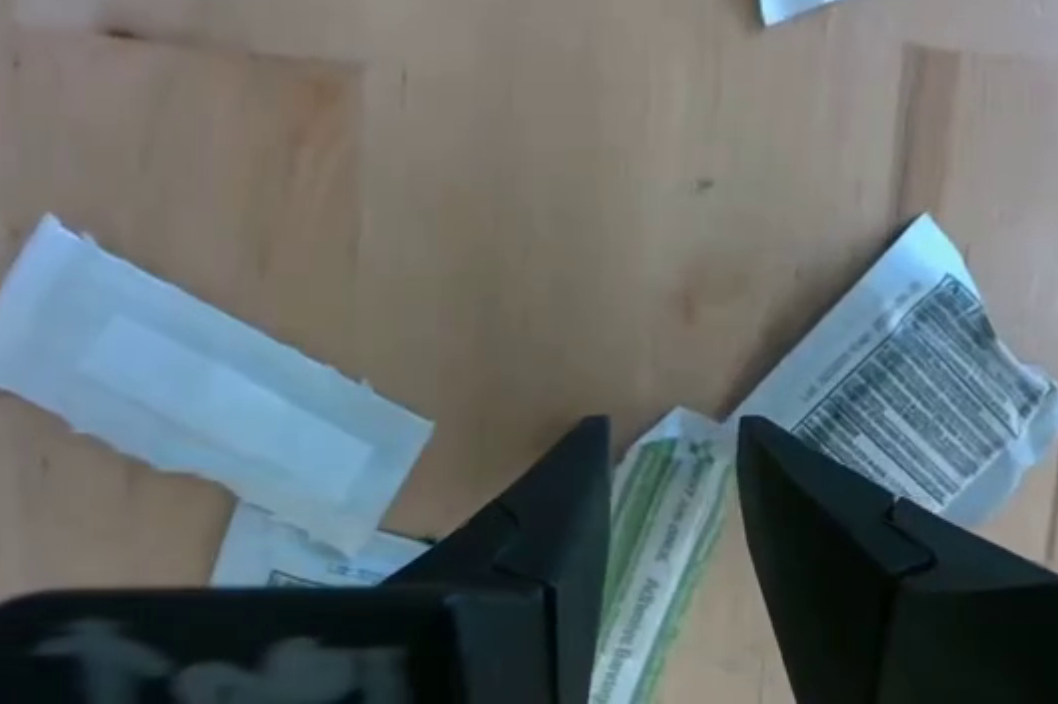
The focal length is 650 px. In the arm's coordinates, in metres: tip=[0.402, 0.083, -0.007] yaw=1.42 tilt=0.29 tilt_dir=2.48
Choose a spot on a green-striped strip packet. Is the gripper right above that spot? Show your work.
Green-striped strip packet: at (659, 535)
Where the gripper would land: (684, 447)
Gap right in the image ≈ -0.004 m
Gap up in the image ≈ -0.016 m
Image right, in the arm's axes = (cos(yaw), sin(yaw)) = (cos(1.42), sin(1.42)) = (0.150, 0.989)
Image up, in the arm's axes = (-sin(yaw), cos(yaw)) = (-0.989, 0.150)
Move = gap right × image right + gap up × image up = -0.004 × (0.150, 0.989) + (-0.016) × (-0.989, 0.150) = (0.015, -0.006) m
New position = tip + move = (0.402, 0.083) + (0.015, -0.006) = (0.417, 0.077) m
Length of the move = √(0.015² + (-0.006)²) = 0.016 m
Lined up (within 0.02 m)? 0.016 < 0.02, so yes
